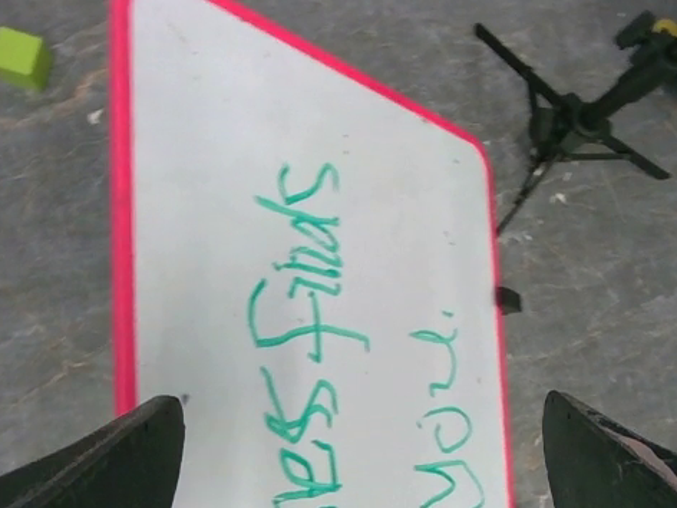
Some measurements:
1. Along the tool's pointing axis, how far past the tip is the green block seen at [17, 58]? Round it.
29 centimeters.
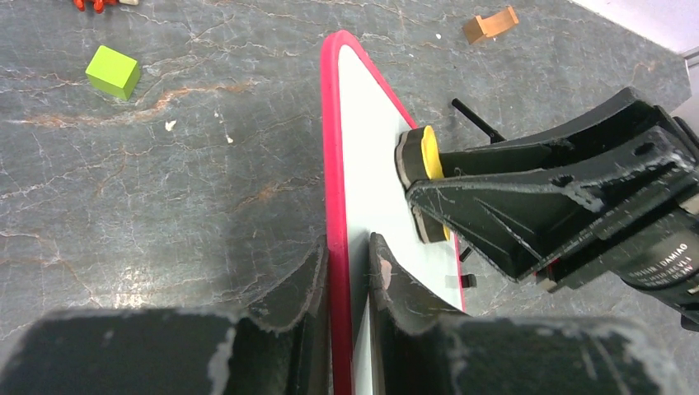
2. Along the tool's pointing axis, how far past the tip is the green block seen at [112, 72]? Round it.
16 centimeters.
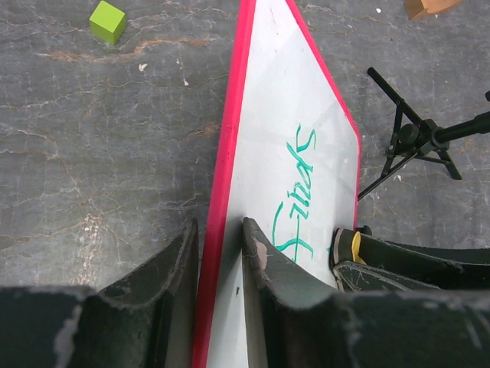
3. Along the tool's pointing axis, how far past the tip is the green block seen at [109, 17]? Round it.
25 centimeters.
